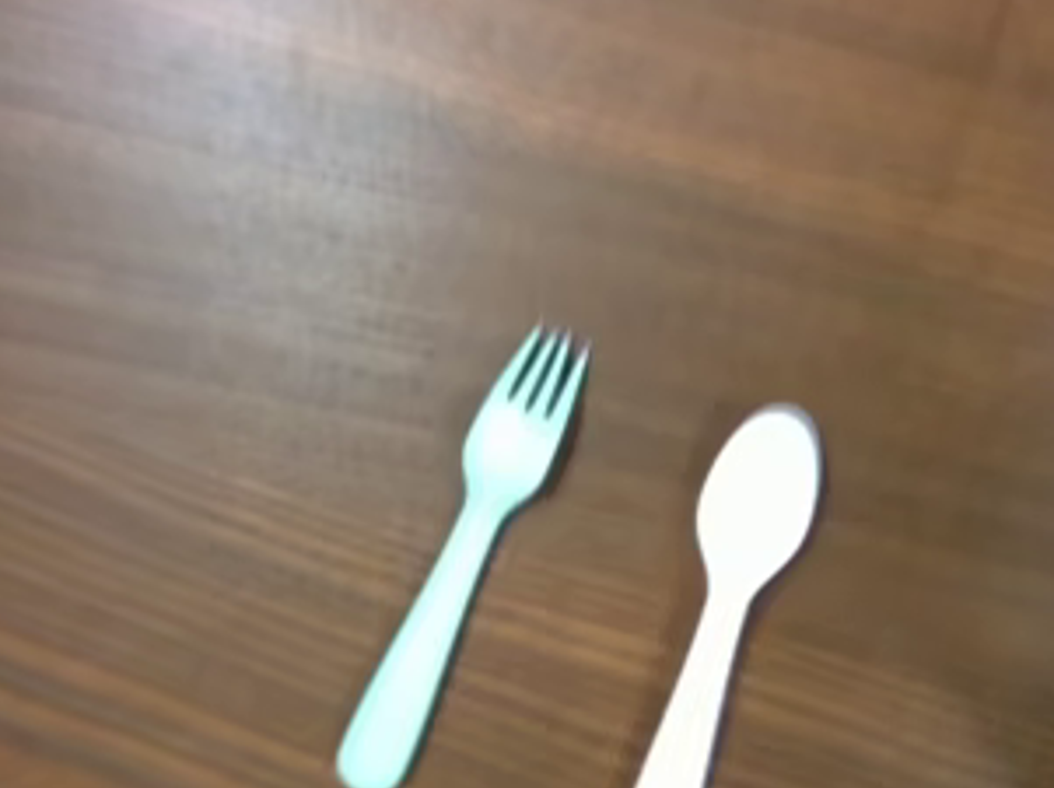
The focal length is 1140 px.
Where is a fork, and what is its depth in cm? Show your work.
Position in the image: (523, 418)
Edges: (350, 786), (565, 334)
Size in pixels = sqrt((565 - 350)^2 + (786 - 334)^2) = 501 px
Actual size ≈ 15.8 cm
Depth = focal length * actual size / size in pixels = 1140 * 15.8 / 501 = 36.0 cm
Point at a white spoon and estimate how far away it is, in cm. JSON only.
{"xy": [765, 481], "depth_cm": 33.9}
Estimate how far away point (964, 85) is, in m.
0.320
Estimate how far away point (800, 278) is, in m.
0.333
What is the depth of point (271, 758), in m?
0.371
